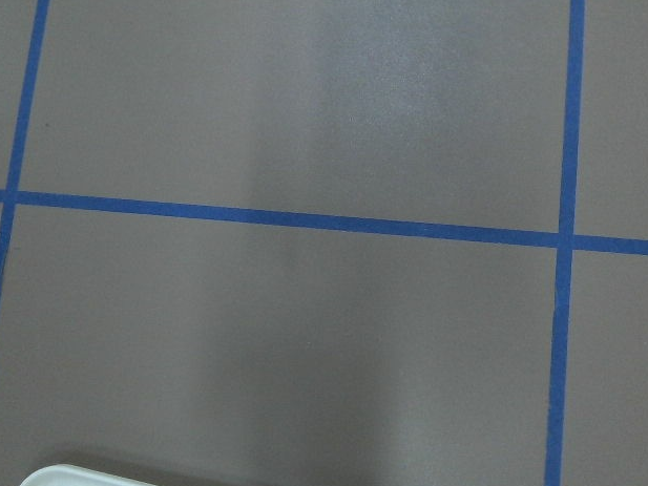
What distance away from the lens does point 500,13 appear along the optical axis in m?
0.344

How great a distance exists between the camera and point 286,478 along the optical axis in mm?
330

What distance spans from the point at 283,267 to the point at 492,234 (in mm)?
146

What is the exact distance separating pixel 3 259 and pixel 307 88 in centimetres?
26.0

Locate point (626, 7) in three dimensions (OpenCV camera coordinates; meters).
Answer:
(0.212, -0.165, 0.336)

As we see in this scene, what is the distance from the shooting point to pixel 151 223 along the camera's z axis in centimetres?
35.4

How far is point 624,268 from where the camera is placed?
32.2cm

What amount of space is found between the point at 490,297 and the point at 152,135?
26.9 centimetres

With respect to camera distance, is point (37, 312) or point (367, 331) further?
point (37, 312)

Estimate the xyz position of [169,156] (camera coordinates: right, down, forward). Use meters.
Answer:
(-0.114, -0.064, 0.357)

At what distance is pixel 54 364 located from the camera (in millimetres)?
351

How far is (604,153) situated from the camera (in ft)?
1.079

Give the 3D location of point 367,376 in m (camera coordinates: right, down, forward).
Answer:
(0.029, 0.091, 0.331)

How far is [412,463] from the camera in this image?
1.062 feet

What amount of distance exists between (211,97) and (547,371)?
0.303 m

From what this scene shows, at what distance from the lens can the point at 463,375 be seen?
32.5 centimetres

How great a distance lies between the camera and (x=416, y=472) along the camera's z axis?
32.3 centimetres

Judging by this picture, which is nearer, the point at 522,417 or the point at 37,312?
the point at 522,417

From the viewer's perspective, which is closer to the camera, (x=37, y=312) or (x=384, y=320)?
(x=384, y=320)

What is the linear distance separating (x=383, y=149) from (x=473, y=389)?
0.575ft

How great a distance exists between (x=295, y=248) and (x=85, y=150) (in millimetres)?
176
